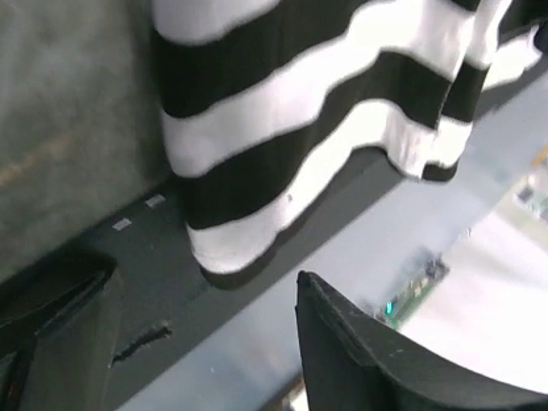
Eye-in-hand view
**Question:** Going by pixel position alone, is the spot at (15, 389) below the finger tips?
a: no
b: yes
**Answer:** b

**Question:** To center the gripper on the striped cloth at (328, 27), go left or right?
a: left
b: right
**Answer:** b

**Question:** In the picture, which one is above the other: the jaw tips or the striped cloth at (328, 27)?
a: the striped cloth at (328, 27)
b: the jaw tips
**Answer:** a

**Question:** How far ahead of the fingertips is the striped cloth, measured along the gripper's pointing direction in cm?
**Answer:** 3 centimeters

